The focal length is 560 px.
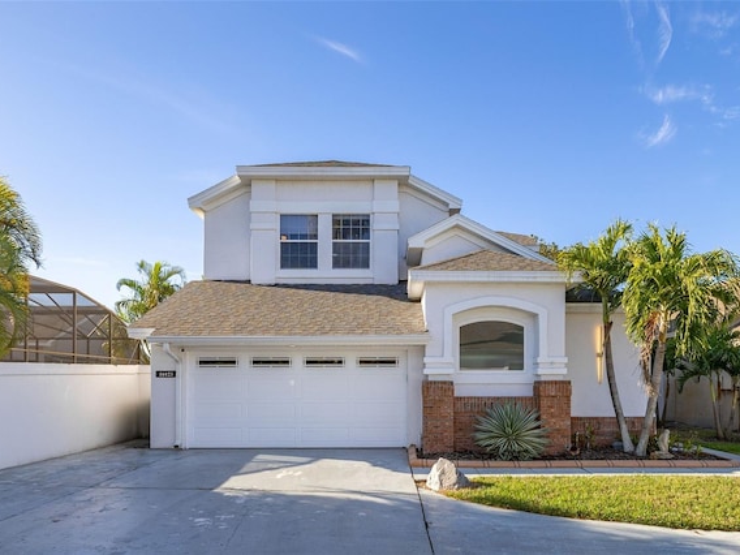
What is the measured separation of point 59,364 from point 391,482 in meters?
8.26

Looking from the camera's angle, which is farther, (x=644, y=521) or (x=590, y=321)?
(x=590, y=321)

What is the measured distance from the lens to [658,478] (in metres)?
9.36

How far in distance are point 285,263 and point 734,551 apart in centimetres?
1236

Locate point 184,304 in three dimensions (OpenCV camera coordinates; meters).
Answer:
(-4.68, 0.67, 14.30)

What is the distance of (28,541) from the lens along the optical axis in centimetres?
666

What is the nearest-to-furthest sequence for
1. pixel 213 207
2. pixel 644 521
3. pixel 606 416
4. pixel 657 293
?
pixel 644 521 < pixel 657 293 < pixel 606 416 < pixel 213 207

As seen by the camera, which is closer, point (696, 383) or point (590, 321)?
point (590, 321)

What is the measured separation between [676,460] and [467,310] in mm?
5116

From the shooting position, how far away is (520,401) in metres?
12.1

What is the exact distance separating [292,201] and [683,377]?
12.5 metres

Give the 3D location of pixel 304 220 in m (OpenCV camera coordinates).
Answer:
(-1.89, -1.63, 16.22)

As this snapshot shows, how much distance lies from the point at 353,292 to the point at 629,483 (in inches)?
323

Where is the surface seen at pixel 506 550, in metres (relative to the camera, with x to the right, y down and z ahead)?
(1.51, 3.02, 6.16)

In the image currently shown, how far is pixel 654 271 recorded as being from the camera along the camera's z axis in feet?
34.9

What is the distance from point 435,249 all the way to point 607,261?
14.5 ft

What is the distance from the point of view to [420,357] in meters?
13.1

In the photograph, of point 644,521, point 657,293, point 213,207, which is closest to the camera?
point 644,521

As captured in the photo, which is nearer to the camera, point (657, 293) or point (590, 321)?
point (657, 293)

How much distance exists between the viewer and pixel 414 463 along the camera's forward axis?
11.0 m

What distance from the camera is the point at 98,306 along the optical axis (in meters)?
15.3

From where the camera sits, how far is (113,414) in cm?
1529

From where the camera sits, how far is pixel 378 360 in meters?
13.3
